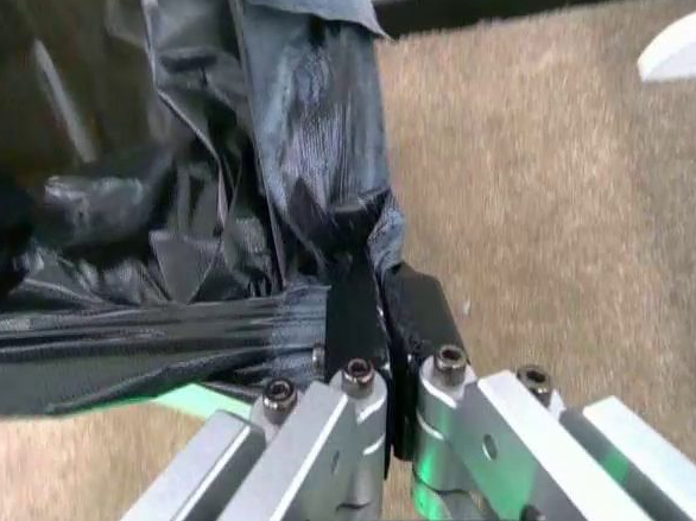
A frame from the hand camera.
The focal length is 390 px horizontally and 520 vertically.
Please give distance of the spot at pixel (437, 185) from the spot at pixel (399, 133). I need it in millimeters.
Best guess: 76 millimeters.
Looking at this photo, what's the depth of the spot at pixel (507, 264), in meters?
Around 0.399 meters.
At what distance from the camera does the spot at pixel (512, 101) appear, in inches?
About 18.6 inches from the camera.
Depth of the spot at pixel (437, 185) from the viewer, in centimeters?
It's about 44.7 centimeters away.
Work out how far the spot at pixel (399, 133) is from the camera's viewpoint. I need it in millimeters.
Estimated at 484 millimeters.
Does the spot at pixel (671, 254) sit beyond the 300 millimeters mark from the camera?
yes
